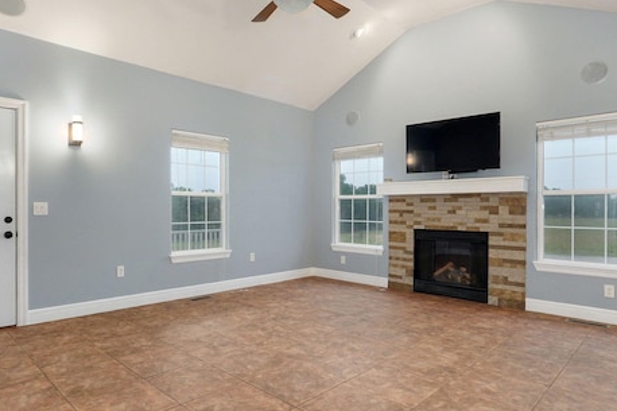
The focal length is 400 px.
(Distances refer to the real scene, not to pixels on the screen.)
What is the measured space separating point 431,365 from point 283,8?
3.01 metres

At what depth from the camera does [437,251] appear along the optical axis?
5.65 meters

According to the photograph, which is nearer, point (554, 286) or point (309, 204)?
point (554, 286)

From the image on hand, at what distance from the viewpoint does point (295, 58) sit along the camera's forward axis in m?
5.50

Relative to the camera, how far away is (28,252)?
3.71 metres

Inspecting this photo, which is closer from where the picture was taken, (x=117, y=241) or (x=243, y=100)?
(x=117, y=241)

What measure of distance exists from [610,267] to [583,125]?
1510 mm

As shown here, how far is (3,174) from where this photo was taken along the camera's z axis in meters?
3.59

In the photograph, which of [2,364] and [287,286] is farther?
[287,286]

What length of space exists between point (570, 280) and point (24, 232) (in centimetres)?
571

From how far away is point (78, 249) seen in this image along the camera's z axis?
407 cm

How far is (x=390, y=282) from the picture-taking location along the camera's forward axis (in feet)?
19.5

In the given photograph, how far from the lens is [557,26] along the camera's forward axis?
15.6 feet

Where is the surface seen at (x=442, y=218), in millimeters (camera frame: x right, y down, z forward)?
(1737, 182, 5544)

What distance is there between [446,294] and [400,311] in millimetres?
1100

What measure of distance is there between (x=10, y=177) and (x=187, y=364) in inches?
101

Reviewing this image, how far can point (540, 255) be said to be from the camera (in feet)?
16.1

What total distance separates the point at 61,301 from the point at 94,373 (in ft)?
5.35

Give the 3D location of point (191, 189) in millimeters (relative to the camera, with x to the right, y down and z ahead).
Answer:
(-1561, -214, 5216)

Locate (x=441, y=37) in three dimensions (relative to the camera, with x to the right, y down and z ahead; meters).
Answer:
(1.71, -2.22, 5.58)

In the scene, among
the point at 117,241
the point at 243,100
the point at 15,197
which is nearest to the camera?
the point at 15,197

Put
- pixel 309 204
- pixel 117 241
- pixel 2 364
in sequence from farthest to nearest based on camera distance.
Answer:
1. pixel 309 204
2. pixel 117 241
3. pixel 2 364

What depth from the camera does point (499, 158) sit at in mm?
5024
